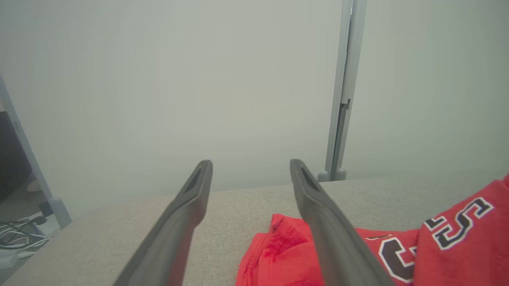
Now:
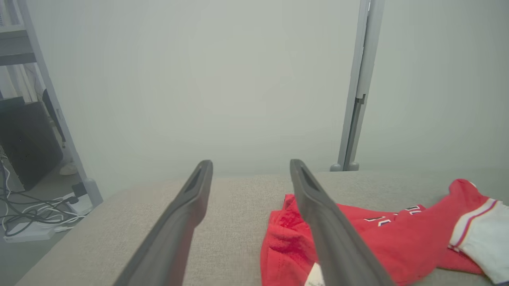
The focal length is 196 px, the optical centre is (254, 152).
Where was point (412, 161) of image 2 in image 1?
[398, 165]
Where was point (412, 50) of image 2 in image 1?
[394, 54]
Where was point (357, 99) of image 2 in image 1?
[342, 104]
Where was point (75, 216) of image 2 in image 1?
[43, 238]
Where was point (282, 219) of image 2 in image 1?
[269, 246]
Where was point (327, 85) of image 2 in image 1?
[312, 90]
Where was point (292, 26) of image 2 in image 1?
[273, 29]
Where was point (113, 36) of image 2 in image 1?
[77, 39]
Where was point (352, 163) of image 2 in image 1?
[339, 169]
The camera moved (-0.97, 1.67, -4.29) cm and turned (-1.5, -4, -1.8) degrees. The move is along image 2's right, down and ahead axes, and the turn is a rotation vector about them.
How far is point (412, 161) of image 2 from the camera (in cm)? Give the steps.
In image 1: (398, 165)
Lens distortion: small
With the camera's turn undone = (398, 165) rotated by (1.5, 4, 1.8) degrees = (420, 165)
Parallax in x = 420 − 412 = 8 px, too small to triangulate
Depth by eye ≈ 78.2 cm
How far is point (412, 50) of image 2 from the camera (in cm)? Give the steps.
In image 1: (394, 54)
Lens distortion: too large to triangulate
Depth by eye ≈ 61.5 cm
